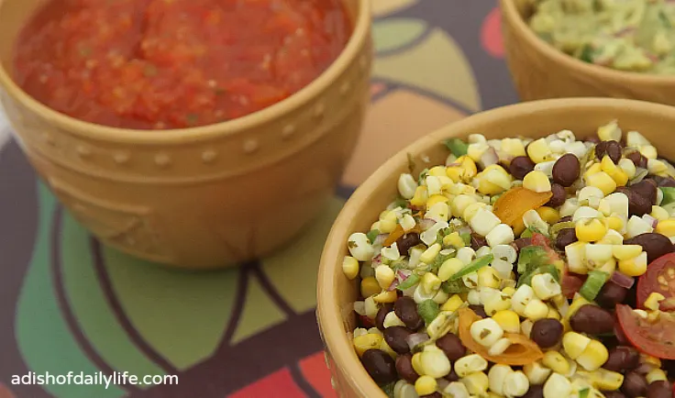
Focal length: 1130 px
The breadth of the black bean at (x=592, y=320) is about 0.8 cm.
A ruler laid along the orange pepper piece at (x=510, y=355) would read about 2.6 cm.
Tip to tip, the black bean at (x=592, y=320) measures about 1.3 cm.
